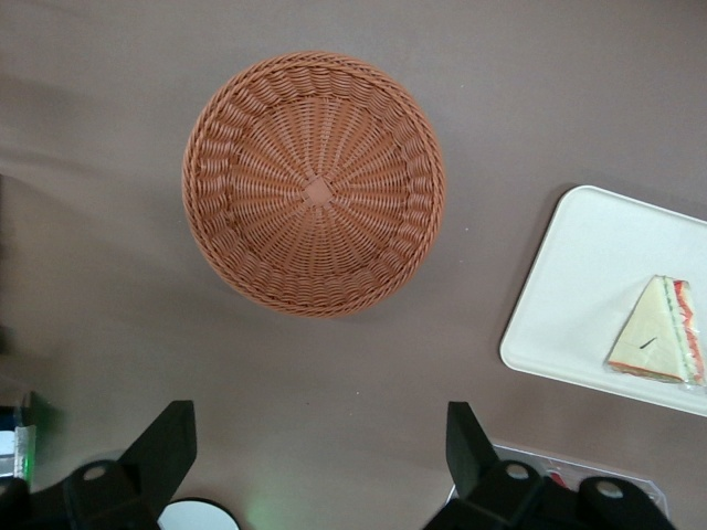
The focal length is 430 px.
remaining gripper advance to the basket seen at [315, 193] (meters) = 0.371
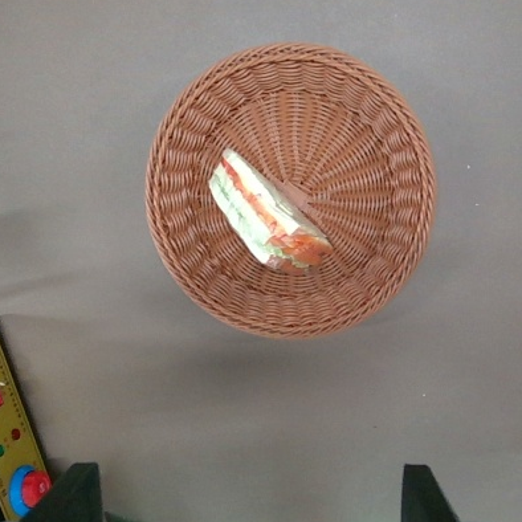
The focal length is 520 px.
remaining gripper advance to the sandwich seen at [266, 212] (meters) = 0.326
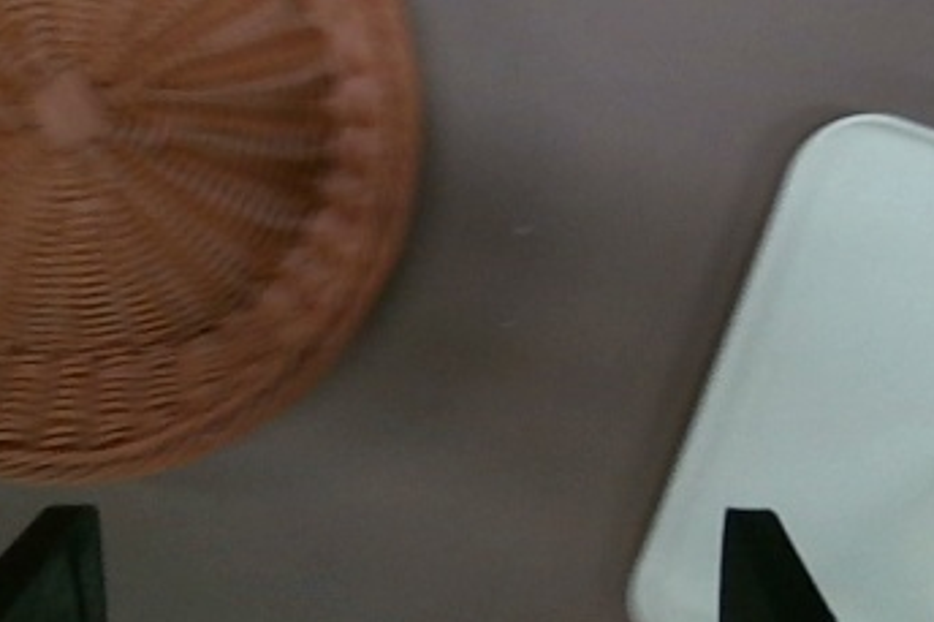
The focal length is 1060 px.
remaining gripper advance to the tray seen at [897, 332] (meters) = 0.296
